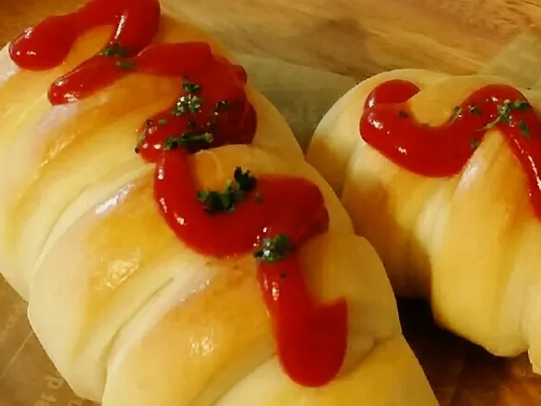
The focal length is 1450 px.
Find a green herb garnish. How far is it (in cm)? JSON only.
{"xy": [228, 193], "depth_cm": 30.8}
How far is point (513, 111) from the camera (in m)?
0.330
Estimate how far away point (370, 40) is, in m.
0.409
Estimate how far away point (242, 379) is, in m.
0.302
